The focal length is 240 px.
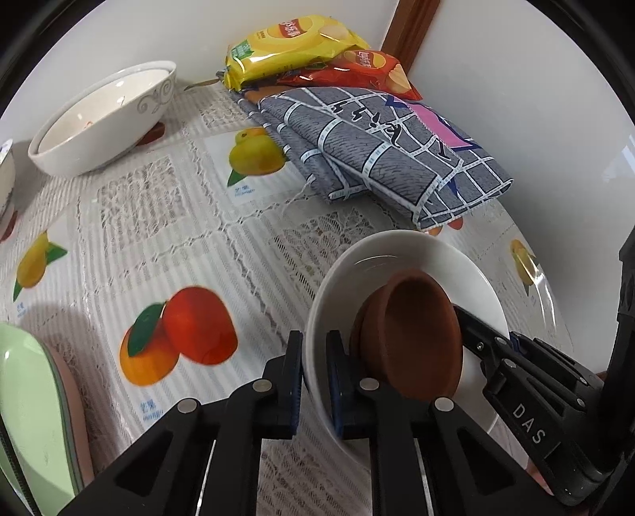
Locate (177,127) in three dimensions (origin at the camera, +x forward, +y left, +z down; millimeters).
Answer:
(204, 152, -166)

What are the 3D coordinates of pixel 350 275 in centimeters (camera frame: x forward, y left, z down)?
(11.6, -1.8, 0.0)

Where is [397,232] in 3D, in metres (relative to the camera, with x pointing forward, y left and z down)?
(0.120, -0.043, -0.022)

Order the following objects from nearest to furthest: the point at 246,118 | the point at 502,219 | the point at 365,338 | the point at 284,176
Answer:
1. the point at 365,338
2. the point at 284,176
3. the point at 246,118
4. the point at 502,219

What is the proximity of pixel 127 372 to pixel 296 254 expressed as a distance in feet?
0.460

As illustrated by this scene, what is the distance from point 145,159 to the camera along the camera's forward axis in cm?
17.3

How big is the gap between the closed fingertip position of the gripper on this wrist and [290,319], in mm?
25

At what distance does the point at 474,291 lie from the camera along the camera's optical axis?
127mm

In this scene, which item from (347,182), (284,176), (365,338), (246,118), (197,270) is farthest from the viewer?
(246,118)

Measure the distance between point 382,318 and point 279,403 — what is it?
52 millimetres

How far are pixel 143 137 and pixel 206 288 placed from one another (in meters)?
0.205

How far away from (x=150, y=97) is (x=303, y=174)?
16.4 centimetres

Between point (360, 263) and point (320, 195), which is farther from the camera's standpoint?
point (320, 195)

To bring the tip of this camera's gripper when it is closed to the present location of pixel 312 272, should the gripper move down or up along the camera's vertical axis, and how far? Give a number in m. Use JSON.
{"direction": "up", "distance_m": 0.037}

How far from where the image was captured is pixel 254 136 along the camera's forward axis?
0.203m

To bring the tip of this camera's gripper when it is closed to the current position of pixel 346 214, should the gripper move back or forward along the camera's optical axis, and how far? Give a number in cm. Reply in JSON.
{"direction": "forward", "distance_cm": 5.7}

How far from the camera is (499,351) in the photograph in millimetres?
91

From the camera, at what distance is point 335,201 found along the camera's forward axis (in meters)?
0.179

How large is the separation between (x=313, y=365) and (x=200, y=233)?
125 millimetres

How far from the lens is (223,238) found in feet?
0.529

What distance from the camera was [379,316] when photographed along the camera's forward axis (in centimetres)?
9.6

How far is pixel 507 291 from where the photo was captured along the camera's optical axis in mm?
201

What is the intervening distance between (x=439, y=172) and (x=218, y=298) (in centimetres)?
22.6

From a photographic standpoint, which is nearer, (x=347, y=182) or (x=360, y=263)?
(x=360, y=263)

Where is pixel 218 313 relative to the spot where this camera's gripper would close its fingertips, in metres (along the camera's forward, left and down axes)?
(0.010, 0.058, -0.012)

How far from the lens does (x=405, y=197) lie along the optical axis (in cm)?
13.6
